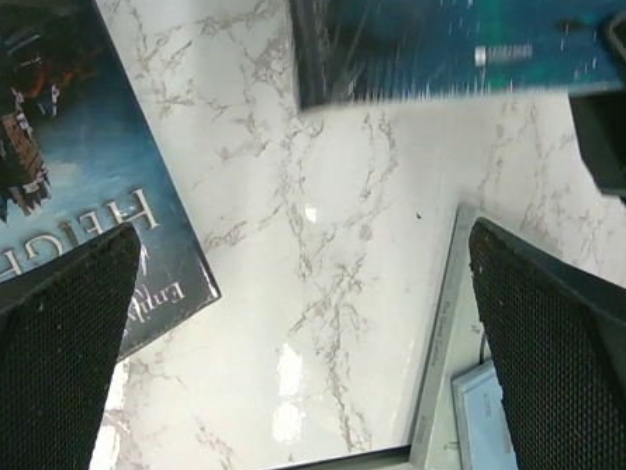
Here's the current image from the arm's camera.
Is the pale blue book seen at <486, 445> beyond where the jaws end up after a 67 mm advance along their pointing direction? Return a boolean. false
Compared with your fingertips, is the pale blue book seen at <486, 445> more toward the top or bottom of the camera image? bottom
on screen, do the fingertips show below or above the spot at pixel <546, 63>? below
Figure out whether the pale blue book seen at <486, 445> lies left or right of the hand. right
